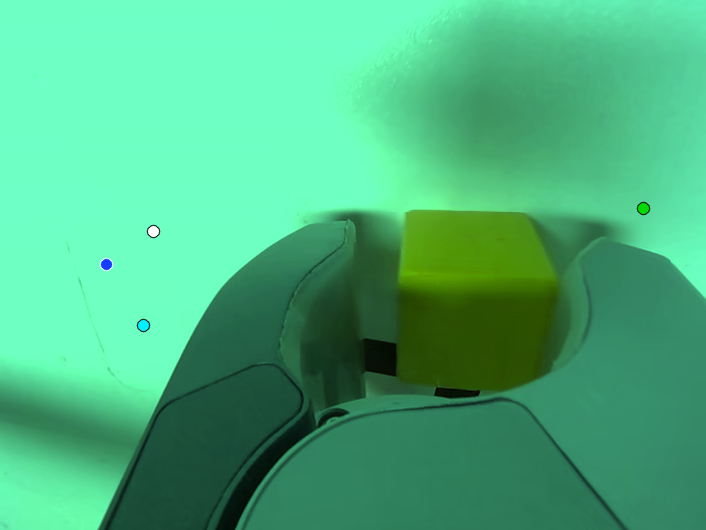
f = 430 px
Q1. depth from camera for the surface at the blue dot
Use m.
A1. 0.178

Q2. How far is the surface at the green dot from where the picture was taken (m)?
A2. 0.131

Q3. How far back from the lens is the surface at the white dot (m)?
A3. 0.165

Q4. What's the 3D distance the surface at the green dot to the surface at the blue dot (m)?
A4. 0.198

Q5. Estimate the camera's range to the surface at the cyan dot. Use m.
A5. 0.192

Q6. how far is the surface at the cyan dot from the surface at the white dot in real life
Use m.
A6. 0.051

